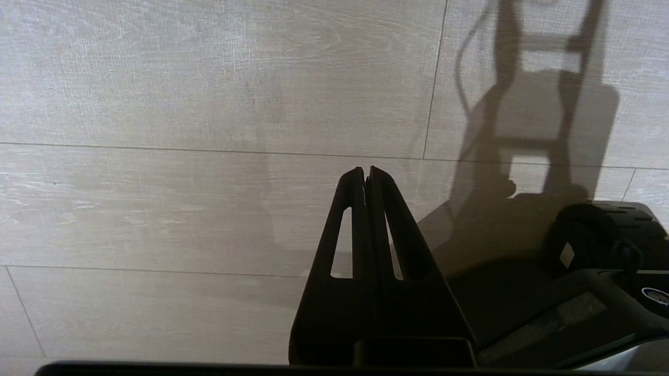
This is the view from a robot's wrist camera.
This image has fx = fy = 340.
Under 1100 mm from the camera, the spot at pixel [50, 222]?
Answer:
yes
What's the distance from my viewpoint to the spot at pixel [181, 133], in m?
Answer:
~0.433 m
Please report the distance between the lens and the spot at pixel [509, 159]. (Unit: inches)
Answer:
~17.4 in
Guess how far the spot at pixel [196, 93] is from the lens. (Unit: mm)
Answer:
~413 mm
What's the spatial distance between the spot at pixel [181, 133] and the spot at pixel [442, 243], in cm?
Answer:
~38.9 cm
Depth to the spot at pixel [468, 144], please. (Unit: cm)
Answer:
~43.5 cm
